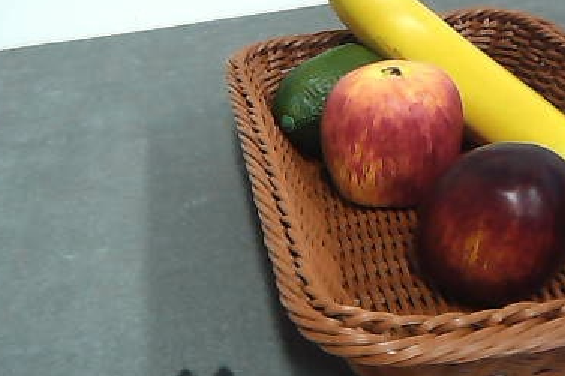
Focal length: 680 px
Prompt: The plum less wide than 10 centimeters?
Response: yep

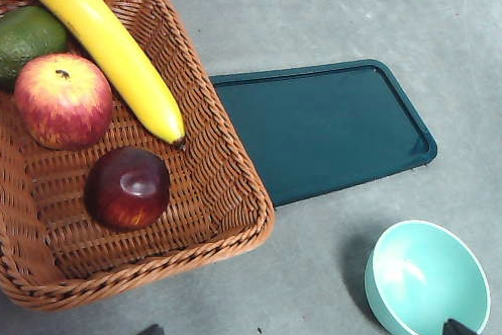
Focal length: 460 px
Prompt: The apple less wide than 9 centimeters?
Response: yep

